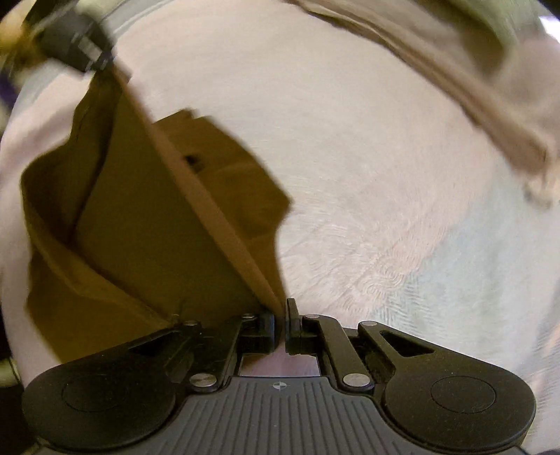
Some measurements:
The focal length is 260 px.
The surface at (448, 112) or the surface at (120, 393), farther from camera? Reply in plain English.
I'd go with the surface at (448, 112).

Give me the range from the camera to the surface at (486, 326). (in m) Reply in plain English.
I'd say 0.248 metres.

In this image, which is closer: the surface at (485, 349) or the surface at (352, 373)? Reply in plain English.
The surface at (352, 373) is nearer.

